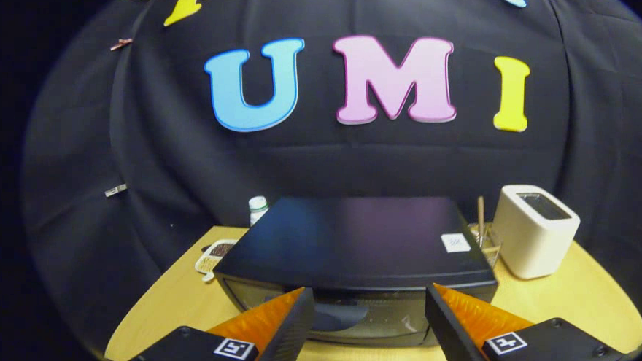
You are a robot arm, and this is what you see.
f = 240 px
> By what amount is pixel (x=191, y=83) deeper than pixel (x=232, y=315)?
40.4 cm.
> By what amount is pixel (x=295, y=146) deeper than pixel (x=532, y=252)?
51.1 cm.
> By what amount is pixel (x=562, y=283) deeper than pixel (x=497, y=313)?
16.4 cm.
